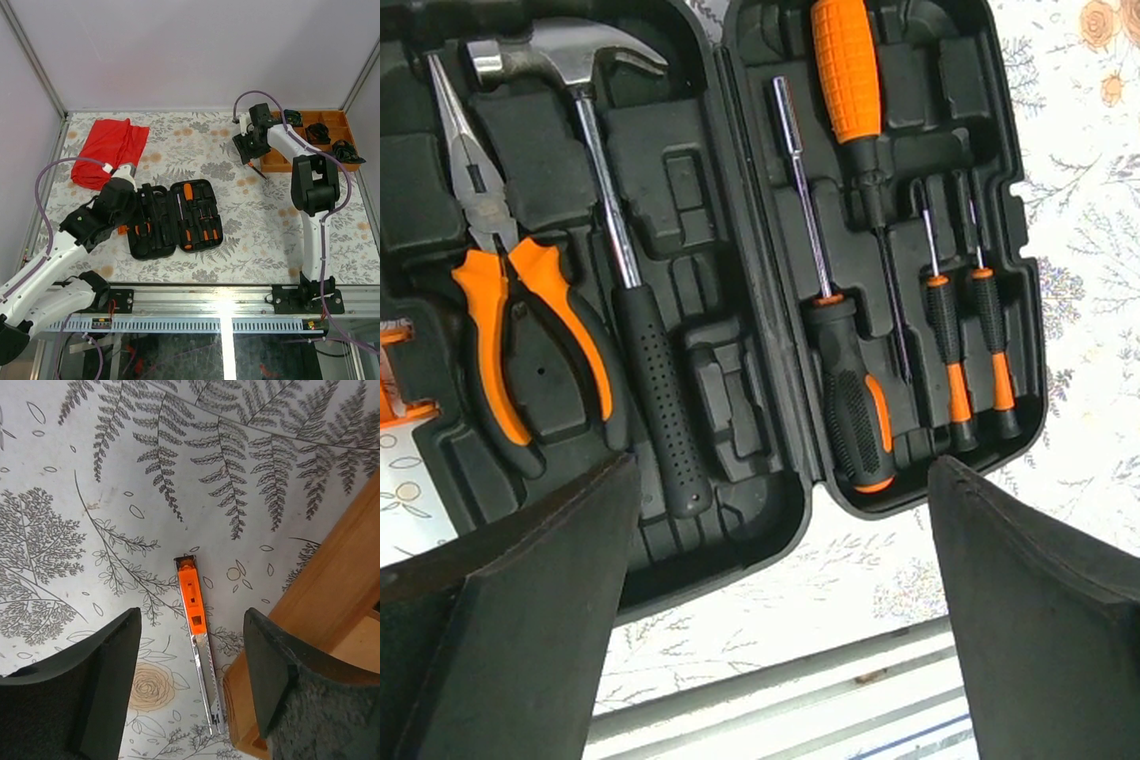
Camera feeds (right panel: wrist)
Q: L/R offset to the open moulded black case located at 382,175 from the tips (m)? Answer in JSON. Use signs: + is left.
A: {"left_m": 0.143}
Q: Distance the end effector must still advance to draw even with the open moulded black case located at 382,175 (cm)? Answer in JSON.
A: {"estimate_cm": 11.5}
